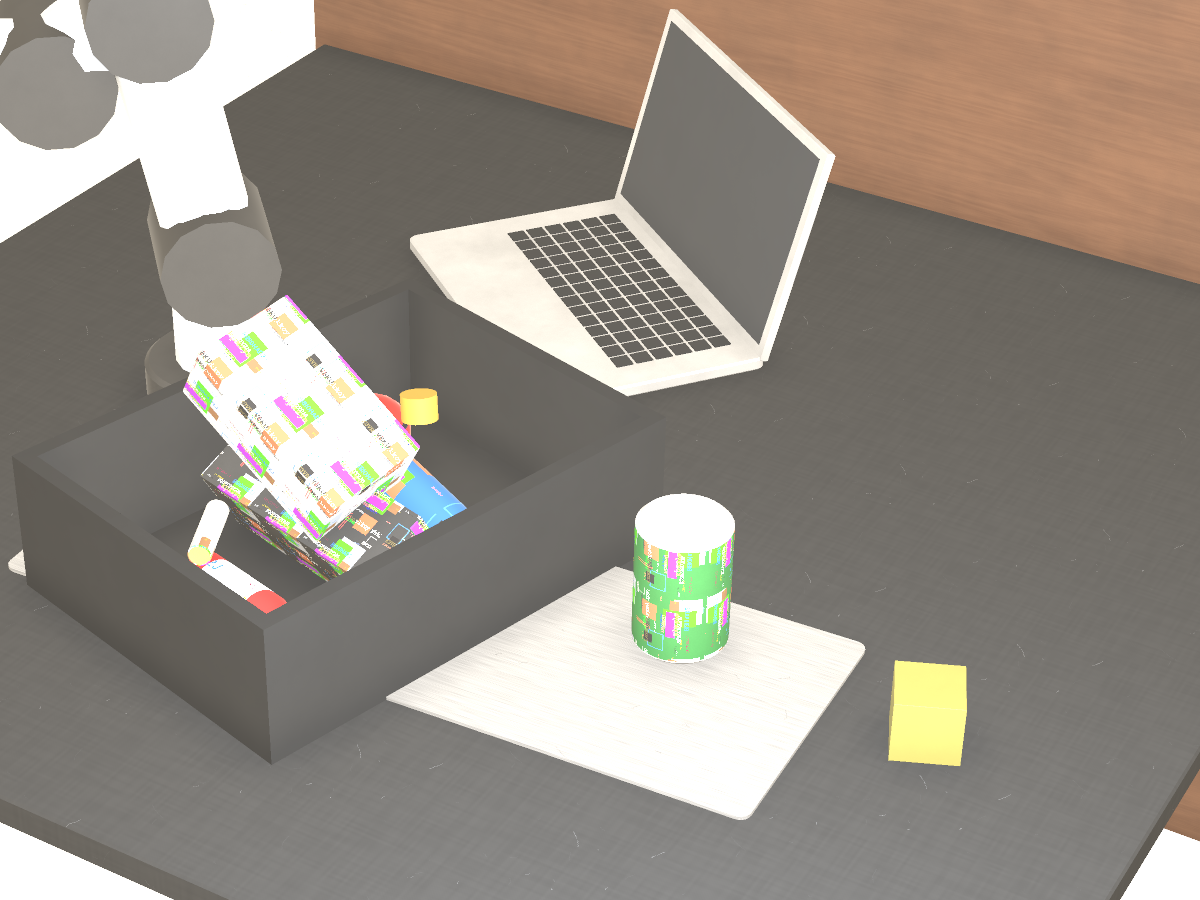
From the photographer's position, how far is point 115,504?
2089 mm

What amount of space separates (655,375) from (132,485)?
48.8 centimetres

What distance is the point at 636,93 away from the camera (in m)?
2.742

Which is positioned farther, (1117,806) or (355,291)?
(355,291)

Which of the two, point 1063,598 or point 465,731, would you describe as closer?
point 465,731

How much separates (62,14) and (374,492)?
463mm

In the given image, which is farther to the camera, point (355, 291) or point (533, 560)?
point (355, 291)

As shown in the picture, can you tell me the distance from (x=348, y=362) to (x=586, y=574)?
0.294 metres

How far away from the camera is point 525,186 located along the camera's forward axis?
2.652 m

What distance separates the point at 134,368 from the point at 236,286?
7.38 inches

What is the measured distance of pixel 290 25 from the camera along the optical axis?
4.529 meters

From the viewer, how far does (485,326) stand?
7.167 ft

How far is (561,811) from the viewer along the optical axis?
1.864 metres

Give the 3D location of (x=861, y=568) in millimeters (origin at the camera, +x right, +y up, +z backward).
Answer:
(208, -94, -2116)

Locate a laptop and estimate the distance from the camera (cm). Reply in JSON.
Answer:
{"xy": [662, 238], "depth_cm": 252.2}

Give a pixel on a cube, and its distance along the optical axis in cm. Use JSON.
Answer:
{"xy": [927, 713], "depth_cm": 189.1}

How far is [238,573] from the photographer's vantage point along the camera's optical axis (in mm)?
2016

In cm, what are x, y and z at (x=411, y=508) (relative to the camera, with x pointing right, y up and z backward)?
(-14.7, -4.6, -207.6)

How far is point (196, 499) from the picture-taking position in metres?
2.153
